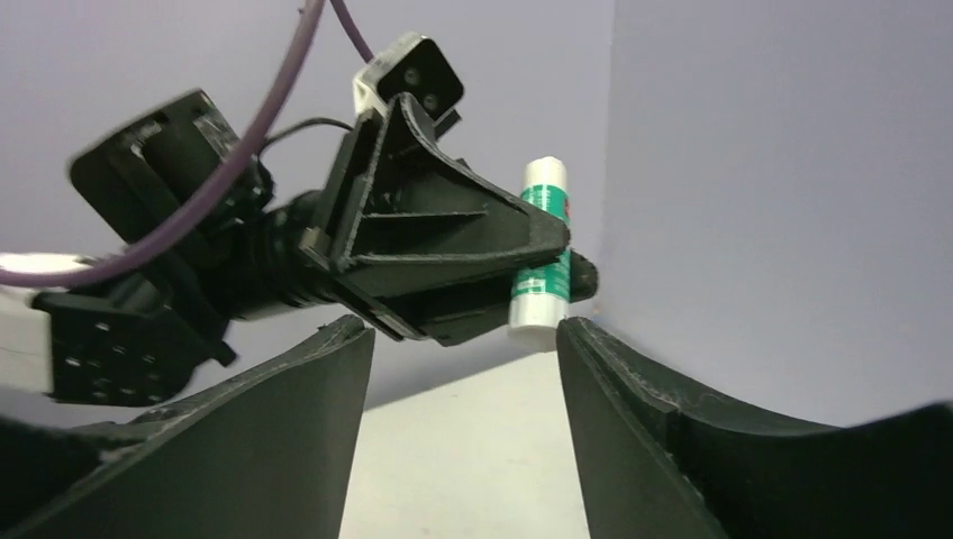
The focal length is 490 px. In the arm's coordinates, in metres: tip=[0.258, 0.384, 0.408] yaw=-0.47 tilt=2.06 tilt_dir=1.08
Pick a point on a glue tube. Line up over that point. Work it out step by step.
Glue tube: at (541, 285)
Where the gripper would land: below the image
Gap right in the image ≈ 0.025 m
Gap up in the image ≈ 0.010 m
Image right, in the arm's axes = (cos(yaw), sin(yaw)) = (cos(-0.47), sin(-0.47)) = (0.892, -0.453)
Image up, in the arm's axes = (-sin(yaw), cos(yaw)) = (0.453, 0.892)
Move = gap right × image right + gap up × image up = 0.025 × (0.892, -0.453) + 0.010 × (0.453, 0.892) = (0.027, -0.002) m
Target = tip + move = (0.258, 0.384) + (0.027, -0.002) = (0.285, 0.382) m
Distance to move = √(0.027² + (-0.002)²) = 0.027 m
Lined up to begin with (within 0.02 m)? 0.027 ≥ 0.02, so no
